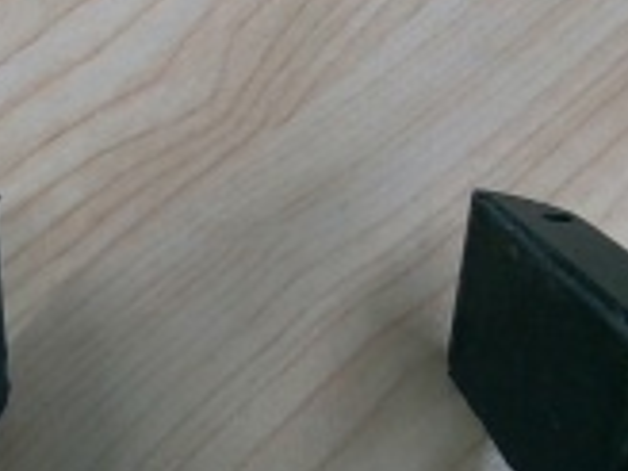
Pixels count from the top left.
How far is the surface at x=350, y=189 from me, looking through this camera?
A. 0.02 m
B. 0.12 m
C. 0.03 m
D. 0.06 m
B.
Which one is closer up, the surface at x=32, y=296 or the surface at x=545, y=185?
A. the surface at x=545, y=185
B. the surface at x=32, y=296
B.
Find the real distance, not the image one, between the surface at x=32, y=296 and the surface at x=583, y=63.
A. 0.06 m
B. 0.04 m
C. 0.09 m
C.
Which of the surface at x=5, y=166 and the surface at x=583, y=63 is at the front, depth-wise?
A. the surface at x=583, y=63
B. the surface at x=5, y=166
B.
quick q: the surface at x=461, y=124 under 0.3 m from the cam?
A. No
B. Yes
B.
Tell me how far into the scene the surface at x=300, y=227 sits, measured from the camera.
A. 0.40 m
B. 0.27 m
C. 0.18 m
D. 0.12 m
D.
